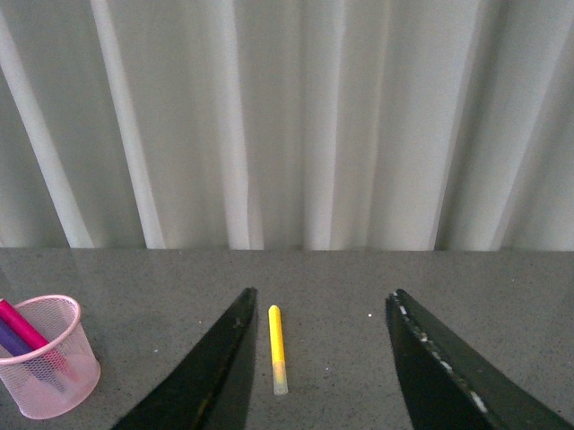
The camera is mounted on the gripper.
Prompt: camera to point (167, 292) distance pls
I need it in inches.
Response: approx. 21.8 inches

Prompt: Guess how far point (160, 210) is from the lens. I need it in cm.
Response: approx. 61.5 centimetres

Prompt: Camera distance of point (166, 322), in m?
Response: approx. 0.494 metres

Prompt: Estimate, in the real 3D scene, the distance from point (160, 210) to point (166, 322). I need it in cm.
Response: approx. 20.6 centimetres

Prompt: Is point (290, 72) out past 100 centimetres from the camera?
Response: no

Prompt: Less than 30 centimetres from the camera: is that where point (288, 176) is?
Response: no

